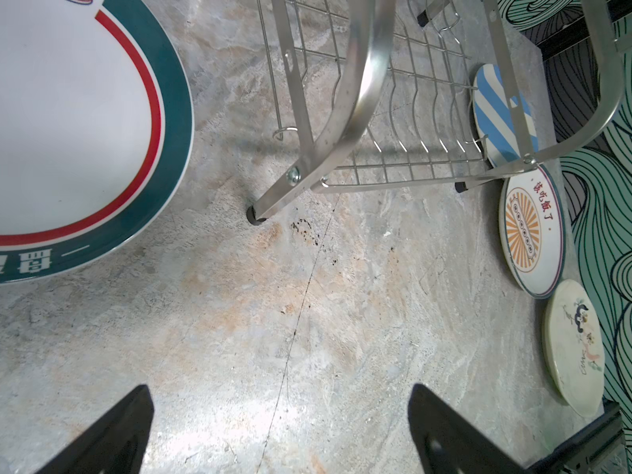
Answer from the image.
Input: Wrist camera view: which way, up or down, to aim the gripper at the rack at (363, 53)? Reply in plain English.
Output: Up, in the image.
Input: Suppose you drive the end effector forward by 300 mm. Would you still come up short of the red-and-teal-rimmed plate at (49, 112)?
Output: no
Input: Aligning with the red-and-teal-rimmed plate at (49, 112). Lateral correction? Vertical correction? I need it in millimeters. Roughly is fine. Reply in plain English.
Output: Move 139 mm left and 82 mm up.
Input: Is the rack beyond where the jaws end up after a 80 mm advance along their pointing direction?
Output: no
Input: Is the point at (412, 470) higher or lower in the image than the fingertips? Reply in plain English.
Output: The point at (412, 470) is lower in the image.
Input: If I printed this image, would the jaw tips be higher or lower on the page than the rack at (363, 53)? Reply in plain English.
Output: In the image, the jaw tips appear lower than the rack at (363, 53).
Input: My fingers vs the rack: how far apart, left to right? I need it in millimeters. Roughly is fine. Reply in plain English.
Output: It comes to 30 mm right.
